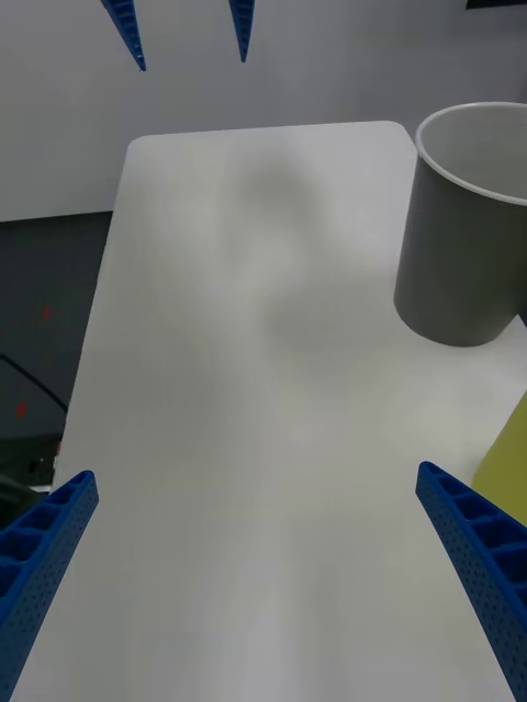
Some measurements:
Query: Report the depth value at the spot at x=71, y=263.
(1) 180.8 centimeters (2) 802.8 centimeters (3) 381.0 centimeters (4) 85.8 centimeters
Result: 1
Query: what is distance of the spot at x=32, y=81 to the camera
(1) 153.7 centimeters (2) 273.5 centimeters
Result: 1
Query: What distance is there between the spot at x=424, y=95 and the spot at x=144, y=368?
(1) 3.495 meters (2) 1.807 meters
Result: 2
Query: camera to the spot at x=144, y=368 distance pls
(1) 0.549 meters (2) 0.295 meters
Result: 1
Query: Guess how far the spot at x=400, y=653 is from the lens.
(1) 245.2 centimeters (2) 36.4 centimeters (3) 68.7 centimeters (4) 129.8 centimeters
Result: 2
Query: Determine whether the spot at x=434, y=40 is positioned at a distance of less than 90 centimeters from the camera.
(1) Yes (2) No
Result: 2
